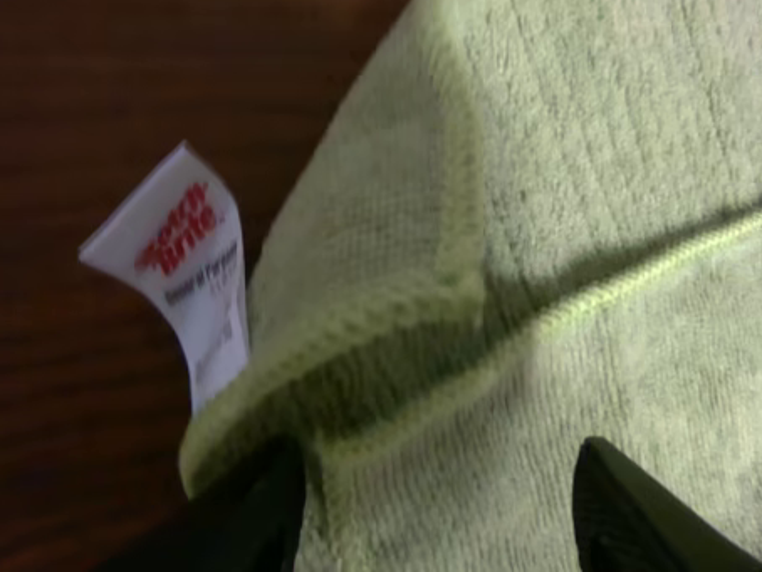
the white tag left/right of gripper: left
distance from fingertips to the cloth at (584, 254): 0.064 metres
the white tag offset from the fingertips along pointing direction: 0.011 metres
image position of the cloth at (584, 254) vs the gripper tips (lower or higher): higher
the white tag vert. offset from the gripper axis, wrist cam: 0.037 metres up
